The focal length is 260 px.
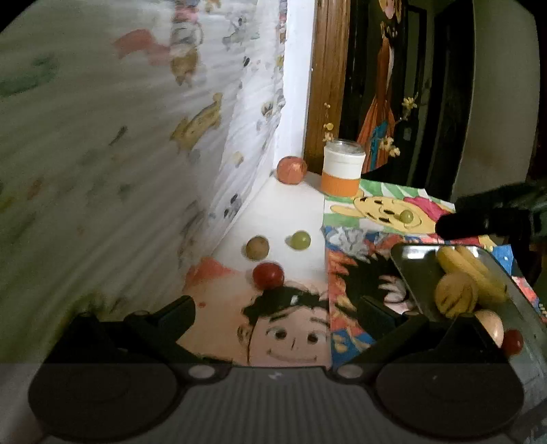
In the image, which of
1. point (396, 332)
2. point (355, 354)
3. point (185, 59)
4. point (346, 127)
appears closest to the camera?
point (396, 332)

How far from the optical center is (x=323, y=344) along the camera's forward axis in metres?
0.198

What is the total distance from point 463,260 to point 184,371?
34.1 centimetres

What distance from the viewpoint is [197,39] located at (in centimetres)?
11.3

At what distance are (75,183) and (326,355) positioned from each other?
20.1cm

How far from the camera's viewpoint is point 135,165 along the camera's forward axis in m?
0.102

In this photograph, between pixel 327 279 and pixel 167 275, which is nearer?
pixel 167 275

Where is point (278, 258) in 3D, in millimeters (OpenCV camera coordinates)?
(2, 26, 303)

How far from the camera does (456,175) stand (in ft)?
4.479

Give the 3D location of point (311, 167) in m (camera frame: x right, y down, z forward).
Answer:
(0.084, -0.163, 0.578)

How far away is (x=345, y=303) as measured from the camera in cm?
24.0

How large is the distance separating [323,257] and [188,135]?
0.224m

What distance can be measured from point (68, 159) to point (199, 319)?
173 mm

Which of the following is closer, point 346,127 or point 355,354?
point 355,354

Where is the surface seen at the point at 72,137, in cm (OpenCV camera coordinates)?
(-7.2, -3.5, 6.2)

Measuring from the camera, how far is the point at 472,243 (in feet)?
1.236

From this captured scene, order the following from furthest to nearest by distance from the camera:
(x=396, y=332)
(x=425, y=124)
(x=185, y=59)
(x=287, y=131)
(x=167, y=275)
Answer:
(x=425, y=124)
(x=287, y=131)
(x=167, y=275)
(x=185, y=59)
(x=396, y=332)

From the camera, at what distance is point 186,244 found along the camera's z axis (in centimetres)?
17.4

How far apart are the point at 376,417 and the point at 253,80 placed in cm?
32.1

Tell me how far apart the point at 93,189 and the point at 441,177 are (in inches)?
93.39

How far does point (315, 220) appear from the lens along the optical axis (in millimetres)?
401

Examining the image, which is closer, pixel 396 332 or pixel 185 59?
pixel 396 332

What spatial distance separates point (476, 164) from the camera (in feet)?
3.661
